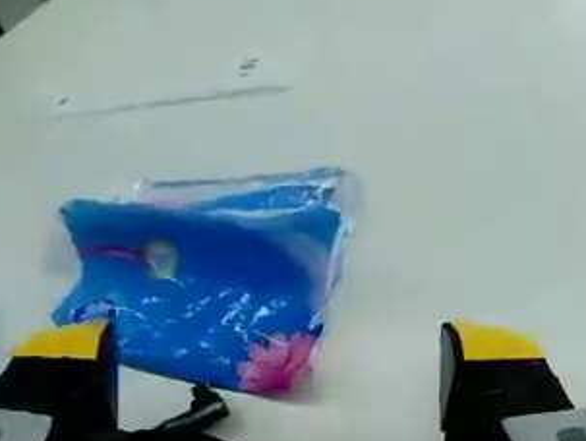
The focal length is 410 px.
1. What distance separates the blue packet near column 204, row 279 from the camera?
around 16.9 cm
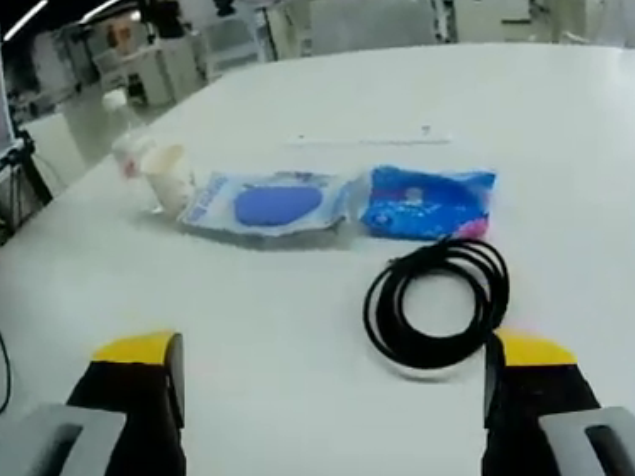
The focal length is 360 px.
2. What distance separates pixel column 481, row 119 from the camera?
around 47.6 cm
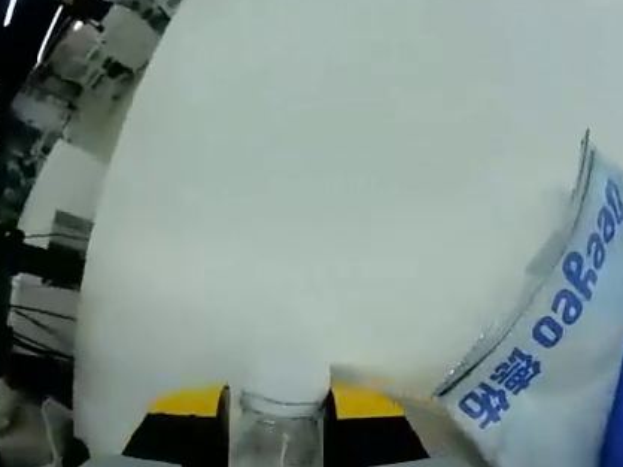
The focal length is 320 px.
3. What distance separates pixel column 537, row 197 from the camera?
around 9.9 cm
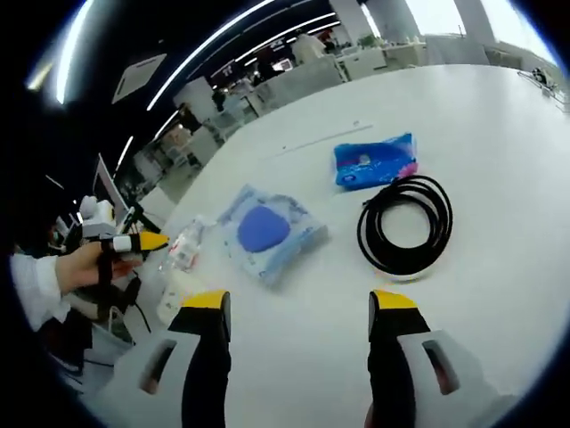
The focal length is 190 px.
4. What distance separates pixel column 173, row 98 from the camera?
around 386.6 cm
